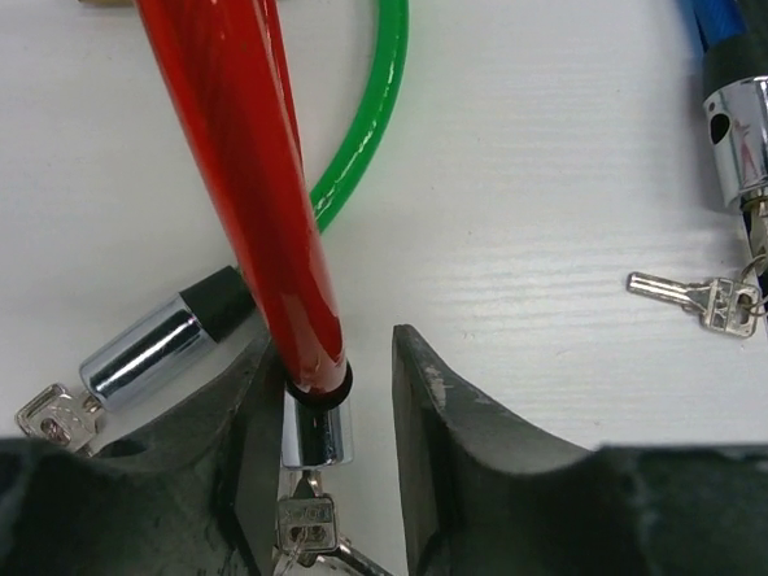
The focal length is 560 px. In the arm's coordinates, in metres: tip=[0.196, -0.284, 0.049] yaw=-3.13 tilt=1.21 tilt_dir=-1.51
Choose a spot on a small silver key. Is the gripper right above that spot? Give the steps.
Small silver key: at (719, 300)
Going straight down, the gripper lands at: (341, 336)
Offset right in the image ≈ 0.120 m
Offset up in the image ≈ 0.017 m
Image right, in the arm's axes = (cos(yaw), sin(yaw)) = (cos(-3.13), sin(-3.13)) = (-1.000, -0.012)
Image up, in the arm's axes = (-sin(yaw), cos(yaw)) = (0.012, -1.000)
Move = offset right · image right + offset up · image up = 0.120 · (-1.000, -0.012) + 0.017 · (0.012, -1.000) = (-0.120, -0.018) m
New position = tip + move = (0.196, -0.284) + (-0.120, -0.018) = (0.076, -0.302) m
Length of the move = √((-0.120)² + (-0.018)²) = 0.121 m
Lined up (within 0.02 m)? 0.121 ≥ 0.02, so no
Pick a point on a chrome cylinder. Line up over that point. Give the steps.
Chrome cylinder: at (754, 135)
Going straight down, the gripper lands at: (341, 336)
Offset right in the image ≈ 0.132 m
Offset up in the image ≈ 0.066 m
Image right, in the arm's axes = (cos(yaw), sin(yaw)) = (cos(-3.13), sin(-3.13)) = (-1.000, -0.012)
Image up, in the arm's axes = (-sin(yaw), cos(yaw)) = (0.012, -1.000)
Move = offset right · image right + offset up · image up = 0.132 · (-1.000, -0.012) + 0.066 · (0.012, -1.000) = (-0.131, -0.068) m
New position = tip + move = (0.196, -0.284) + (-0.131, -0.068) = (0.065, -0.352) m
Length of the move = √((-0.131)² + (-0.068)²) = 0.148 m
Lined up to begin with (within 0.02 m)? 0.148 ≥ 0.02, so no
